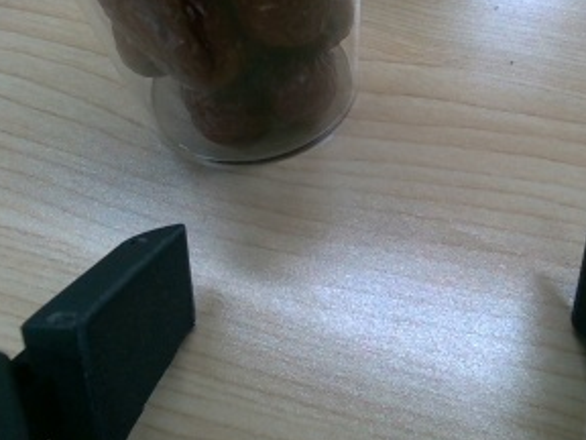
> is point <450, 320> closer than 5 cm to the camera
no
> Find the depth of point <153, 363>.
7.7 cm
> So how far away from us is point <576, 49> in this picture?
13.0 cm
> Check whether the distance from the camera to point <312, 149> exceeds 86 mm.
yes
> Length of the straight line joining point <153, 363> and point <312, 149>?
6.9 cm
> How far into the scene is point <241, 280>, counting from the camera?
10.7 cm
